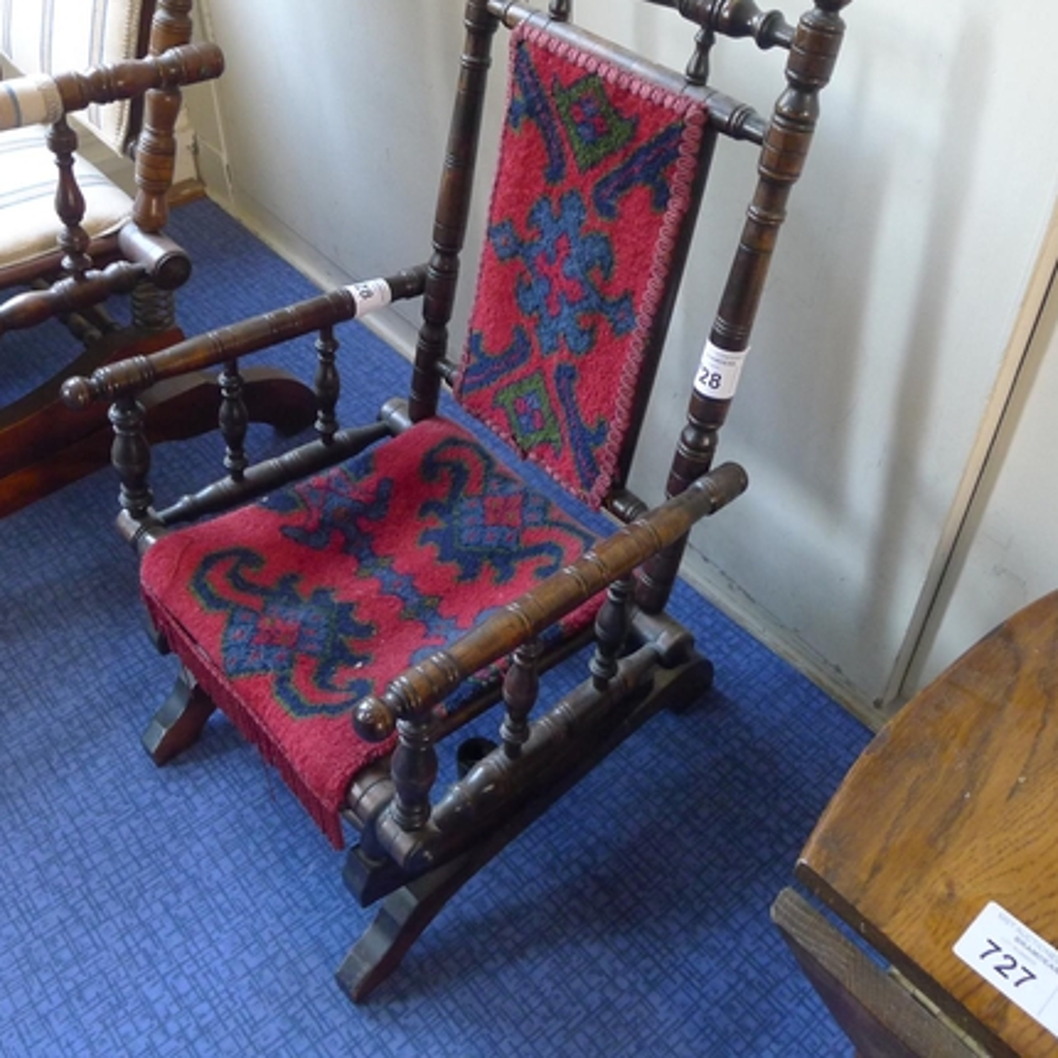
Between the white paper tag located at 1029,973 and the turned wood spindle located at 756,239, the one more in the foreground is the white paper tag.
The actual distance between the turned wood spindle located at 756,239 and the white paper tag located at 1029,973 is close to 43.4 centimetres.
